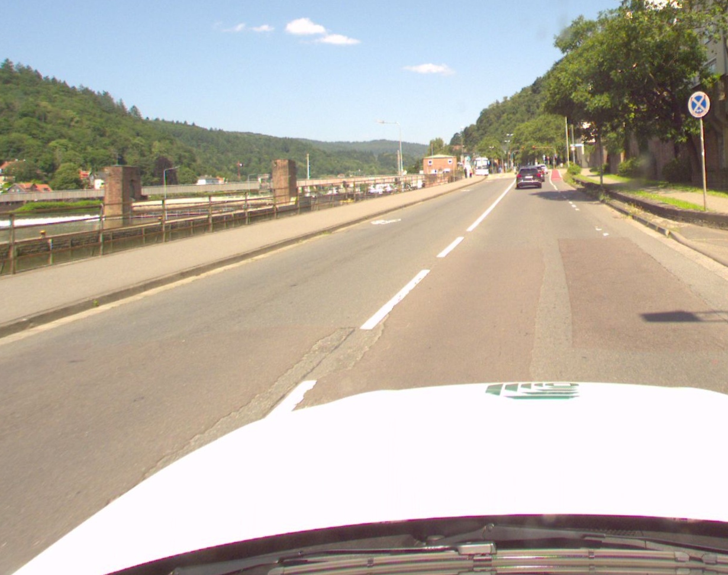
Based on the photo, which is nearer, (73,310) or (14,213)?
(73,310)

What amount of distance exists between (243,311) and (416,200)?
946 inches

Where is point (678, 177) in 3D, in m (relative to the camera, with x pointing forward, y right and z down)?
(25.50, 15.45, -5.01)

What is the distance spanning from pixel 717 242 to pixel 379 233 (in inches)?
344

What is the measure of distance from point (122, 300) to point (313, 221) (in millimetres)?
10893

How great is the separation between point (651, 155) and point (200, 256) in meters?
31.3

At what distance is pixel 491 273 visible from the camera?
8401 mm

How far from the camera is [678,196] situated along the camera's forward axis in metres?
17.4

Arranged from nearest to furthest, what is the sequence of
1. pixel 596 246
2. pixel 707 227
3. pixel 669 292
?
pixel 669 292 → pixel 596 246 → pixel 707 227

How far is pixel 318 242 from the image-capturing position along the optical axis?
15458 mm

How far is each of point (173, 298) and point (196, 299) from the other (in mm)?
440

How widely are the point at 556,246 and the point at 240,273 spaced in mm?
5627

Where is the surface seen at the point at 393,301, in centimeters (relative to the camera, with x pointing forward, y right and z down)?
(699, 38, 17)

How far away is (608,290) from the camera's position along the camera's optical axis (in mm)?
6584

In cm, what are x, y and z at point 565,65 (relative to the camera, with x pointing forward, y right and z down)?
(2183, 822, -896)

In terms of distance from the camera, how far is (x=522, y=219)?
1667 cm

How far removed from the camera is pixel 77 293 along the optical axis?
9.92 m

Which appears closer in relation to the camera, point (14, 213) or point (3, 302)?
point (3, 302)

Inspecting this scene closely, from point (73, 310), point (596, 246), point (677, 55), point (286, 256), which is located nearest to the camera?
point (73, 310)

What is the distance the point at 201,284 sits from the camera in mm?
10281

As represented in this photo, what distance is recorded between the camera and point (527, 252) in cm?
991

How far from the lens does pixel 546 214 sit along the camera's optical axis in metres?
17.7
